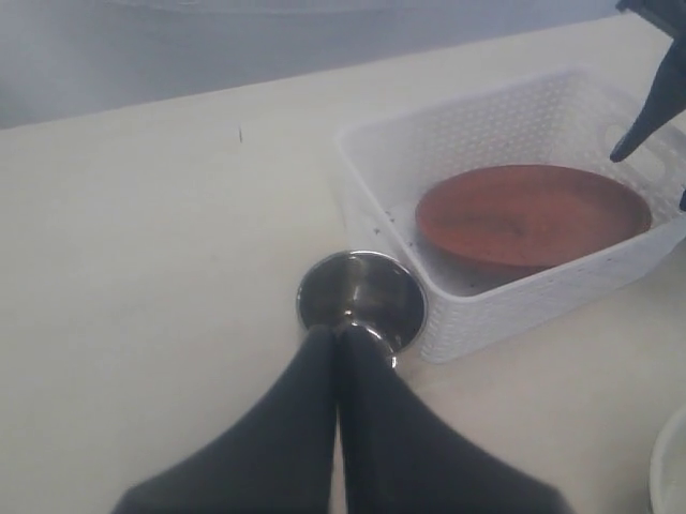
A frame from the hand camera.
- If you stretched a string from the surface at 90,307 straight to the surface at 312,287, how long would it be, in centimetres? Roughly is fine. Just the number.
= 18
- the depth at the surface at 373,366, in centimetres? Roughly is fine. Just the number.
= 9
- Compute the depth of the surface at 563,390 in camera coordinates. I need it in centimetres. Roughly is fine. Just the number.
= 33
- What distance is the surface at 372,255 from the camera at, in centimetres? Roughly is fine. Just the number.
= 29
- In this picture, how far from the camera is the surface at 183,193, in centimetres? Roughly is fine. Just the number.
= 45
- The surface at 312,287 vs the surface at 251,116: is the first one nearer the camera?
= Yes
